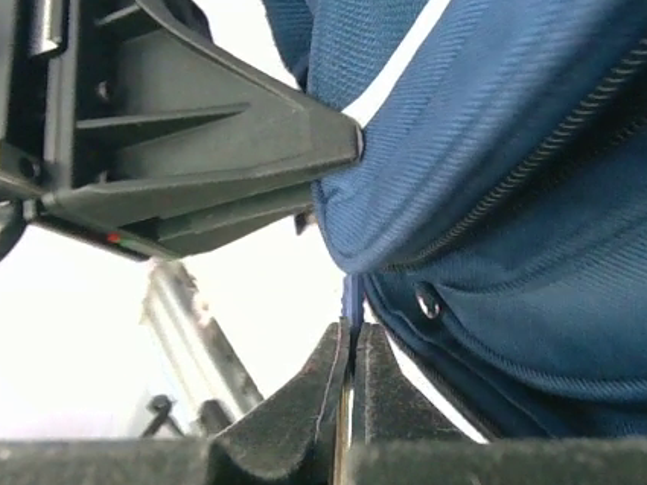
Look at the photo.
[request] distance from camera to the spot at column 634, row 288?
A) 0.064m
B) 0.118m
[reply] B)
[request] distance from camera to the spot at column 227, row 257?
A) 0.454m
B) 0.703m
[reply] A)
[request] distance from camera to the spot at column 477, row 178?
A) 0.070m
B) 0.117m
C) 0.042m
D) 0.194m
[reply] B)
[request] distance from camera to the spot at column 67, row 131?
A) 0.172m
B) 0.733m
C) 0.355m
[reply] A)
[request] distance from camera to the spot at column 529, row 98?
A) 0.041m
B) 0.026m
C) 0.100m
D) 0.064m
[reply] C)
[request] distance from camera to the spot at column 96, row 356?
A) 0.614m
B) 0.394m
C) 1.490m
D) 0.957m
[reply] A)
